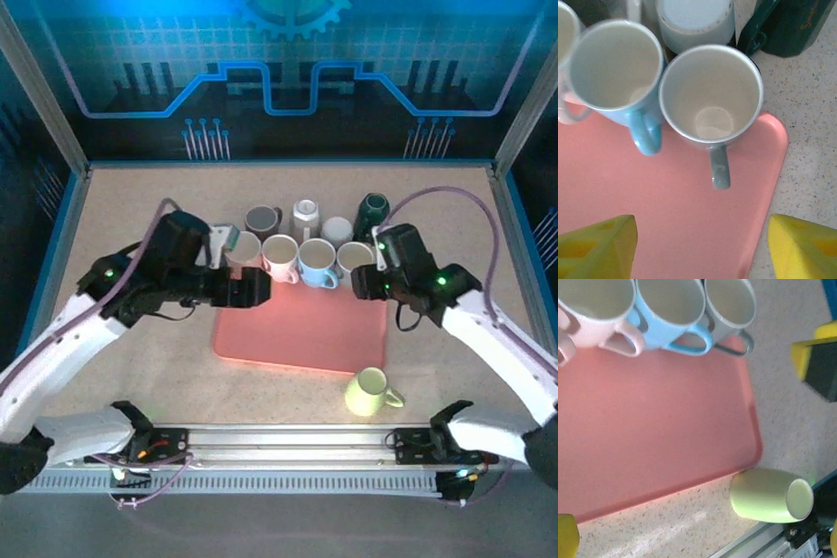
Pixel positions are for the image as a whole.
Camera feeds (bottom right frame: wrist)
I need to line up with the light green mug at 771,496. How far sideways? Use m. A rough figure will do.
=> right by 0.09
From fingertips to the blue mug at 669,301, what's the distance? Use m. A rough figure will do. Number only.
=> 0.28
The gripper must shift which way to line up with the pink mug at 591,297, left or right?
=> left
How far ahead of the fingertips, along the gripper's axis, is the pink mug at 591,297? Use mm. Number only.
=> 222
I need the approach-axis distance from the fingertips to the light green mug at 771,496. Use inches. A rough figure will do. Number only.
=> 8
